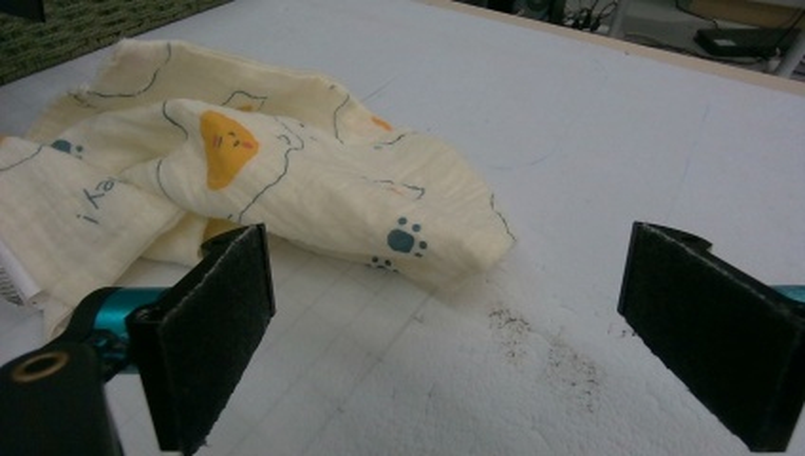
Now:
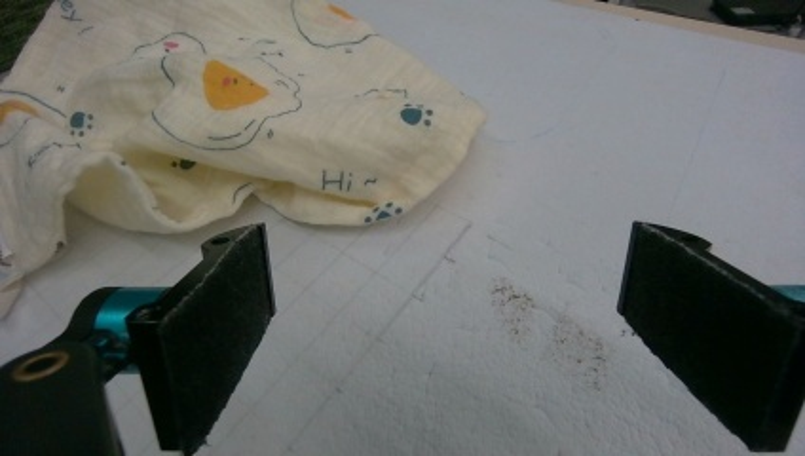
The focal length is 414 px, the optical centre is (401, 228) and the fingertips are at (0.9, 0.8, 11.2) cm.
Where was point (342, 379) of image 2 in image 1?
[344, 398]
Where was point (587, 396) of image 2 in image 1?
[581, 418]
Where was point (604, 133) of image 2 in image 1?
[597, 162]
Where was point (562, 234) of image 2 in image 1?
[557, 259]
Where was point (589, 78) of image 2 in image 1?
[582, 109]
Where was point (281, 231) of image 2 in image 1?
[282, 251]
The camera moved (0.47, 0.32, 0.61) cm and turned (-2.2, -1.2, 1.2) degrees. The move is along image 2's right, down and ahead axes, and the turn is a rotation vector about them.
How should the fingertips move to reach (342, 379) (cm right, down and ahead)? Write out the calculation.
In image 1: (344, 398)
Lens distortion: small
Without the rotation = (344, 398) rotated by (2.2, 1.2, -1.2) degrees = (357, 380)
Parallax in x = 357 - 342 = 15 px
Pixels from centre = 357 - 401 = -44 px
Depth = (focal length * move right - pixels from centre * move ahead) / parallax = (414 * 0.47 - (-44) * 0.61) / 15 = (194.58 - (-26.84)) / 15 = 221.42 / 15 = 14.8 cm
Right of the camera = (x - centre x) * depth / focal length = (342 - 401) * 14.8 / 414 = -2.1 cm
Down from the camera = (y - centre y) * depth / focal length = (379 - 228) * 14.8 / 414 = 5.4 cm
From the fingertips = (right, down, depth) - fingertips = (-2.1, 5.4, 14.8) - (0.9, 0.8, 11.2) = (-3.0, 4.6, 3.6) cm
If I closed now, would that point be between the fingertips? no
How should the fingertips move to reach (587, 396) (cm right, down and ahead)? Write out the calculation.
In image 1: (581, 418)
Lens distortion: small
Without the rotation = (581, 418) rotated by (2.2, 1.2, -1.2) degrees = (592, 397)
Parallax in x = 592 - 587 = 5 px, too small to triangulate
Depth: about 14.2 cm
Right of the camera = (x - centre x) * depth / focal length = (587 - 401) * 14.2 / 414 = 6.4 cm
Down from the camera = (y - centre y) * depth / focal length = (396 - 228) * 14.2 / 414 = 5.8 cm
From the fingertips = (right, down, depth) - fingertips = (6.4, 5.8, 14.2) - (0.9, 0.8, 11.2) = (5.5, 5.0, 3.0) cm
If I closed now, would that point be between the fingertips? no
